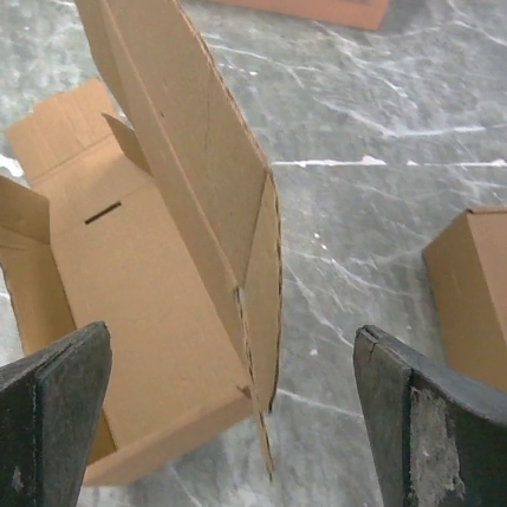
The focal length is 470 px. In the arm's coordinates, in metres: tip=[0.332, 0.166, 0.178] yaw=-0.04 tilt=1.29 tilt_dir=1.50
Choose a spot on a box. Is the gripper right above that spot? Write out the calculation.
Box: pixel (496, 264)
Spot straight below the gripper: (217, 406)
Offset right in the picture: about 0.176 m
Offset up in the picture: about 0.084 m
Picture right, in the arm's axes = (cos(yaw), sin(yaw)) = (cos(-0.04), sin(-0.04)) = (0.999, -0.040)
Picture up, in the arm's axes = (-sin(yaw), cos(yaw)) = (0.040, 0.999)
Move = offset right * picture right + offset up * picture up = 0.176 * (0.999, -0.040) + 0.084 * (0.040, 0.999) = (0.179, 0.077) m
Goal = tip + move = (0.332, 0.166) + (0.179, 0.077) = (0.511, 0.243) m
Distance to move = sqrt(0.179^2 + 0.077^2) = 0.195 m
Lined up (within 0.02 m)? 0.195 >= 0.02, so no
